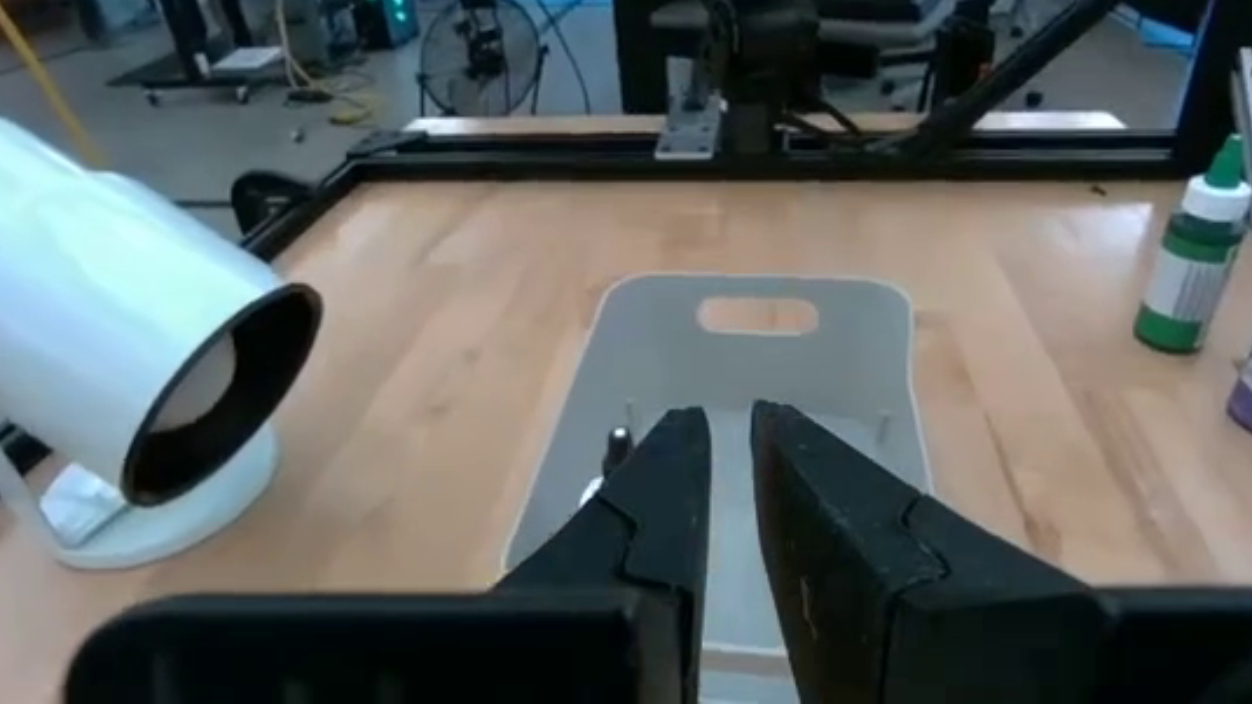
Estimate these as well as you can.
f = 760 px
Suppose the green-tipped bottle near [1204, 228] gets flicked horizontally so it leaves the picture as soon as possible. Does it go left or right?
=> right
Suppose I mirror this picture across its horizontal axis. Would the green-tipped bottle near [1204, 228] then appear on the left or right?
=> right
